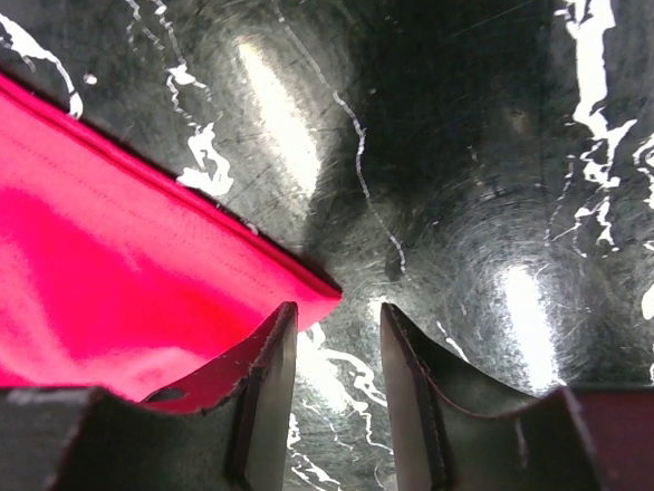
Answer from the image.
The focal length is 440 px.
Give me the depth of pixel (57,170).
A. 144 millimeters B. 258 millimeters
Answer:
A.
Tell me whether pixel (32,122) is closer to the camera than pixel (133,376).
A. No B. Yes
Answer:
B.
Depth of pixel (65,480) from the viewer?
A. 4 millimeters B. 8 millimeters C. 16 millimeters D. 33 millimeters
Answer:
D.
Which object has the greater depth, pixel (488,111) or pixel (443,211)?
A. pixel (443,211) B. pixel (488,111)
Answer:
A.
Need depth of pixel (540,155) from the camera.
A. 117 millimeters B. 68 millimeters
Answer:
A.
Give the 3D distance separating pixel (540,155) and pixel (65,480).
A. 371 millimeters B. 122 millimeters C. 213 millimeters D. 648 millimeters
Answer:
B.
